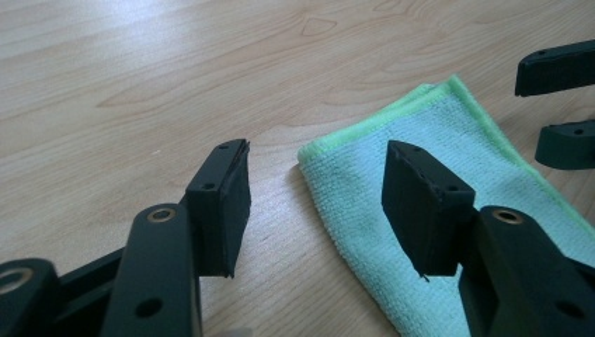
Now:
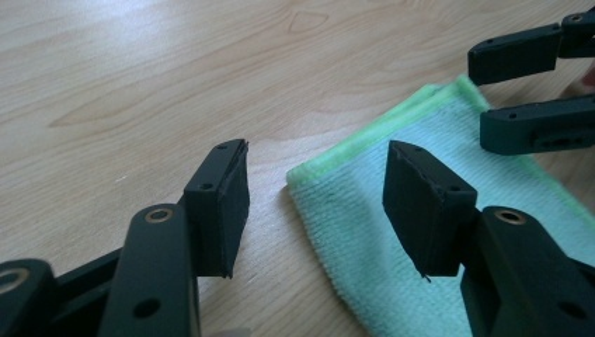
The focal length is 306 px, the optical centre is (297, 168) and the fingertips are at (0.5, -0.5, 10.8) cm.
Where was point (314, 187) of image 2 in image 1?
[322, 161]
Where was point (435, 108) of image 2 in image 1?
[429, 104]
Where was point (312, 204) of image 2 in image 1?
[319, 176]
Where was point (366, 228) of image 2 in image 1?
[366, 198]
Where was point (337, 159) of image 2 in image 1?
[341, 139]
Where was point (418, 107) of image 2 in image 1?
[414, 102]
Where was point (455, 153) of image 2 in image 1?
[446, 143]
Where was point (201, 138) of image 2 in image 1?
[224, 121]
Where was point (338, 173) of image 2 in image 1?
[343, 150]
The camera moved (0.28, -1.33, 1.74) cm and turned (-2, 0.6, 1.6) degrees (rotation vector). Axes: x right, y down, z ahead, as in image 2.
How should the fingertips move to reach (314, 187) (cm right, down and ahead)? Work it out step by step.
Match in image 1: (322, 161)
Lens distortion: small
With the camera's turn undone = (322, 161) rotated by (2, -0.6, -1.6) degrees = (318, 150)
Parallax in y = 150 − 187 = -37 px
Pixels from centre = 150 − 168 = -18 px
Depth = (focal length × move down − pixels from centre × move ahead) ÷ parallax = (306 × (-1.33) − (-18) × 1.74) ÷ (-37) = (-406.98 − (-31.32)) ÷ (-37) = -375.66 ÷ (-37) = 10.2 cm
Right of the camera = (x − centre x) × depth ÷ focal length = (314 − 297) × 10.2 ÷ 306 = 0.6 cm
Down from the camera = (y − centre y) × depth ÷ focal length = (187 − 168) × 10.2 ÷ 306 = 0.6 cm
From the fingertips = (right, down, depth) − fingertips = (0.6, 0.6, 10.2) − (0.5, -0.5, 10.8) = (0.1, 1.1, -0.6) cm
Between the fingers? yes
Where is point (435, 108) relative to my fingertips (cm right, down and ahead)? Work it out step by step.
Match in image 1: (429, 104)
Lens distortion: small
With the camera's turn undone = (429, 104) rotated by (2, -0.6, -1.6) degrees = (424, 89)
Parallax in y = 89 − 108 = -19 px
Pixels from centre = 89 − 168 = -79 px
Depth = (focal length × move down − pixels from centre × move ahead) ÷ parallax = (306 × (-1.33) − (-79) × 1.74) ÷ (-19) = (-406.98 − (-137.46)) ÷ (-19) = -269.52 ÷ (-19) = 14.2 cm
Right of the camera = (x − centre x) × depth ÷ focal length = (435 − 297) × 14.2 ÷ 306 = 6.4 cm
Down from the camera = (y − centre y) × depth ÷ focal length = (108 − 168) × 14.2 ÷ 306 = -2.8 cm
From the fingertips = (right, down, depth) − fingertips = (6.4, -2.8, 14.2) − (0.5, -0.5, 10.8) = (5.9, -2.3, 3.4) cm
Between the fingers? no
